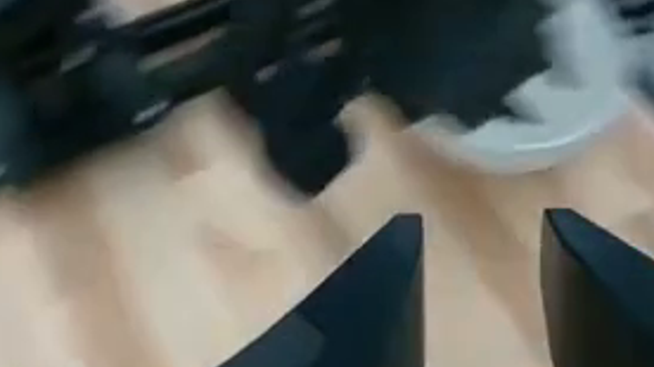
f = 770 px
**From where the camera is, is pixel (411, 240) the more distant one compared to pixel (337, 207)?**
no

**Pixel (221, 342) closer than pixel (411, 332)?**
no

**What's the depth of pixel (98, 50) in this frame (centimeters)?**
51.1 cm

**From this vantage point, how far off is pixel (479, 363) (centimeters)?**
43.9 cm

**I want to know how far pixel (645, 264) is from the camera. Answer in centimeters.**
8.4 cm

